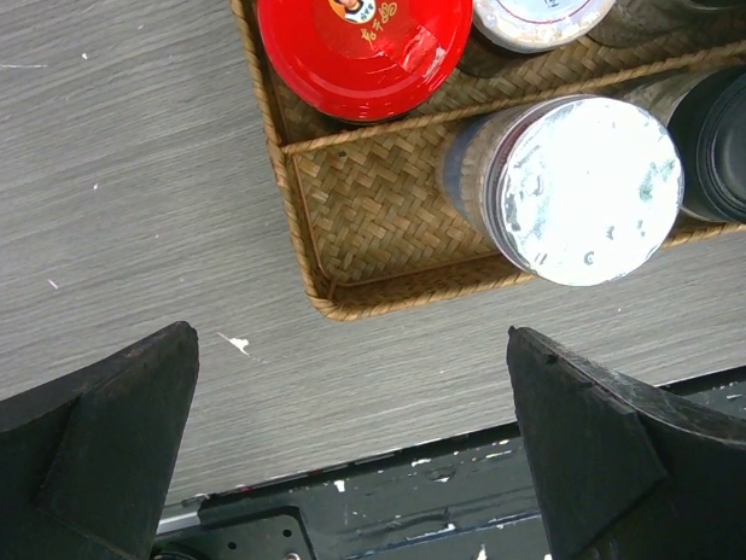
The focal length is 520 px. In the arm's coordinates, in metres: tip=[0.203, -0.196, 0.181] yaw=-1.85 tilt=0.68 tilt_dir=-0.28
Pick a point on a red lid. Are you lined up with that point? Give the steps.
Red lid: pixel (365, 58)
Where the gripper would land if lowered vertically: (355, 249)
Gap right in the image ≈ 0.003 m
Gap up in the image ≈ 0.080 m
Image right, in the arm's axes = (cos(yaw), sin(yaw)) = (cos(-1.85), sin(-1.85)) = (-0.276, -0.961)
Image up, in the arm's axes = (-sin(yaw), cos(yaw)) = (0.961, -0.276)
Move = gap right × image right + gap up × image up = 0.003 × (-0.276, -0.961) + 0.080 × (0.961, -0.276) = (0.076, -0.025) m
Goal = tip + move = (0.203, -0.196) + (0.076, -0.025) = (0.279, -0.221) m
Length of the move = √(0.076² + (-0.025)²) = 0.080 m
Lined up (within 0.02 m)? 0.080 ≥ 0.02, so no
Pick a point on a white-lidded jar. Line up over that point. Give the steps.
White-lidded jar: pixel (560, 173)
Where the gripper would land if lowered vertically: (355, 249)
Gap right in the image ≈ 0.061 m
Gap up in the image ≈ 0.046 m
Image right, in the arm's axes = (cos(yaw), sin(yaw)) = (cos(-1.85), sin(-1.85)) = (-0.276, -0.961)
Image up, in the arm's axes = (-sin(yaw), cos(yaw)) = (0.961, -0.276)
Move = gap right × image right + gap up × image up = 0.061 × (-0.276, -0.961) + 0.046 × (0.961, -0.276) = (0.027, -0.071) m
Goal = tip + move = (0.203, -0.196) + (0.027, -0.071) = (0.230, -0.267) m
Length of the move = √(0.027² + (-0.071)²) = 0.076 m
Already lined up (within 0.02 m)? 0.076 ≥ 0.02, so no
